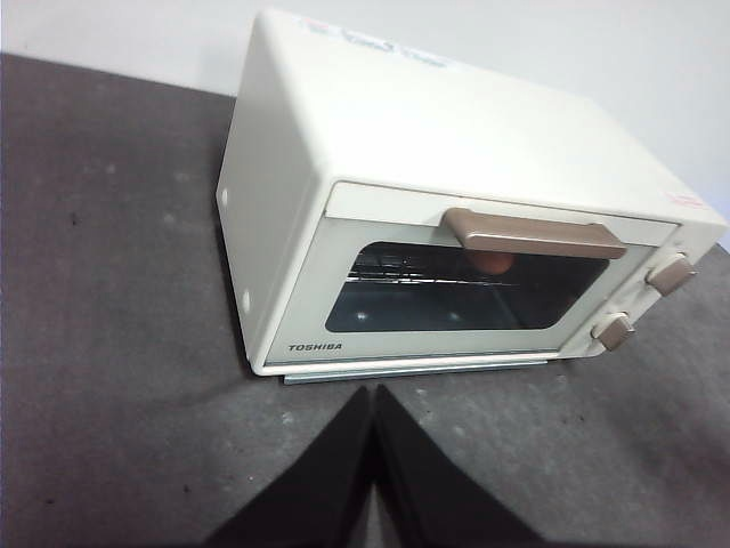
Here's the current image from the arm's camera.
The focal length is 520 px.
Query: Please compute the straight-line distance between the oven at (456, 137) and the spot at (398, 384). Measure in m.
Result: 0.215
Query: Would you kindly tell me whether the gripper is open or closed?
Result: The gripper appears to be closed.
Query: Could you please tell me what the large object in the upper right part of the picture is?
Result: It is a toaster oven.
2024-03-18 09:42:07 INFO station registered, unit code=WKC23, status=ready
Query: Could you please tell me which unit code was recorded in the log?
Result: The unit code is WKC23.
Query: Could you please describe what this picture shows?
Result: The picture shows a white appliance with a windowed front door and brown fittings sitting on a dark surface in front of a pale wall, with a dark, blurry gripper at the bottom edge.
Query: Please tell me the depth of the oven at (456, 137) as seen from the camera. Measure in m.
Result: 0.341
